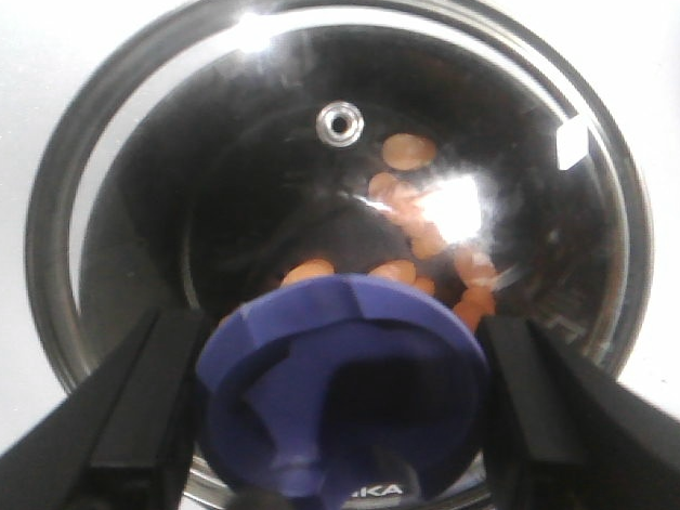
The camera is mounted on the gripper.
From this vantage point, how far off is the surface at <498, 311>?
Looks like 21.9 cm.

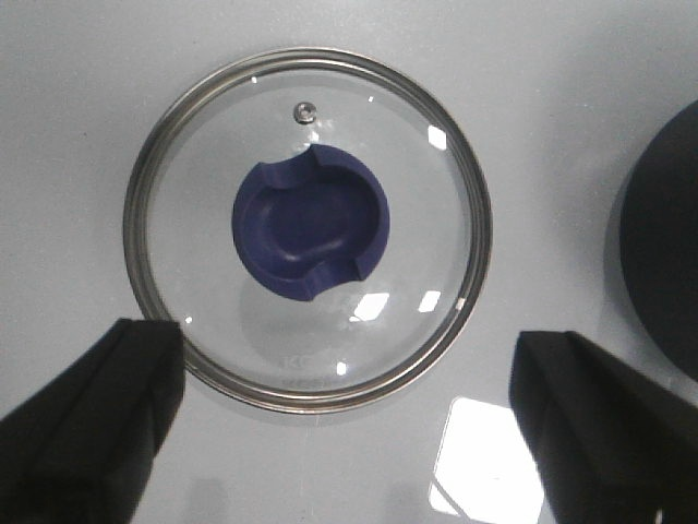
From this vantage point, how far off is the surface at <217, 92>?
Looks like 26.2 cm.

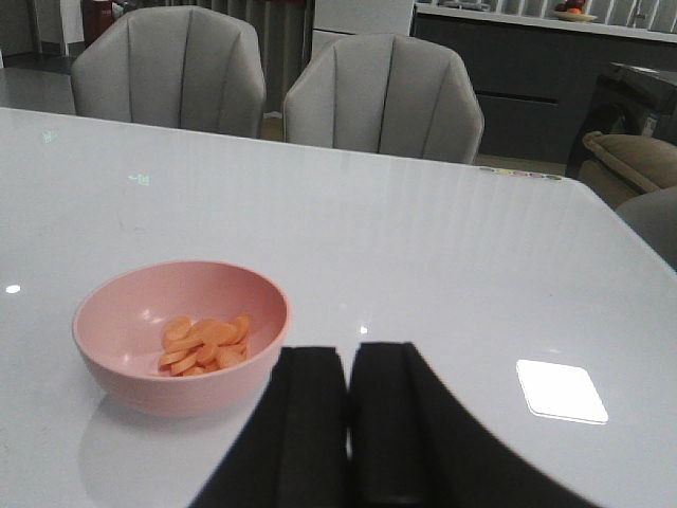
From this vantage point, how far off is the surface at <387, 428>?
Looks like 9.2 cm.

